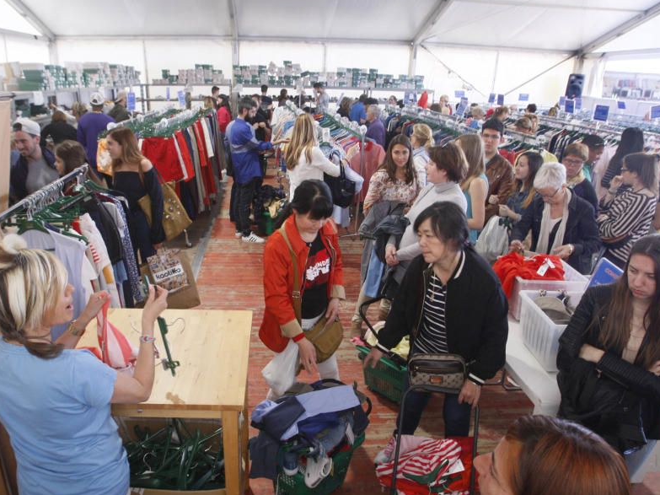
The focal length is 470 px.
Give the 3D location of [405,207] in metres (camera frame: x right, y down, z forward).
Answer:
(0.61, -0.33, 3.95)

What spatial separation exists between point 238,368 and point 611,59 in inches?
688

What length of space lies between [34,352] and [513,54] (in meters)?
18.3

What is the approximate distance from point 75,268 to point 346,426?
164cm

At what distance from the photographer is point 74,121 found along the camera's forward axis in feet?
25.0

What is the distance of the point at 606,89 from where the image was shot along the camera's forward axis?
15.6 meters

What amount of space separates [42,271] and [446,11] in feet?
48.2

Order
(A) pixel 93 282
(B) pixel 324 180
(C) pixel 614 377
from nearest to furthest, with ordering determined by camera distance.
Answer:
(C) pixel 614 377 < (A) pixel 93 282 < (B) pixel 324 180

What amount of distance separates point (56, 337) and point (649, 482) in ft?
11.4

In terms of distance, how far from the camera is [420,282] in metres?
2.46

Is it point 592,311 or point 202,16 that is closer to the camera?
point 592,311

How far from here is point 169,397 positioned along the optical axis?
1.84 metres

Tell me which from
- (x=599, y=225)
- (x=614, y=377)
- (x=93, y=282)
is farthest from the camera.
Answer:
(x=599, y=225)

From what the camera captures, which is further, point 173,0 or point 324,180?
point 173,0

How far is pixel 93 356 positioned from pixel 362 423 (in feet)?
5.06

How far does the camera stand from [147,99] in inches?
486

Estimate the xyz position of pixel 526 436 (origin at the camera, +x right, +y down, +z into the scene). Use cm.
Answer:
(47, 46, 116)

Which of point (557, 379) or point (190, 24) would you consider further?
point (190, 24)

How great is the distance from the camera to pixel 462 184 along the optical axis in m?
3.72

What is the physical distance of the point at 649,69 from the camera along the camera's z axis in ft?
46.8

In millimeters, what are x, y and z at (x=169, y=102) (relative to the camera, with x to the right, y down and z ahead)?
(-5011, -4517, 14590)

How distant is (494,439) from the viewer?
10.4ft

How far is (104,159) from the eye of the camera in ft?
16.5
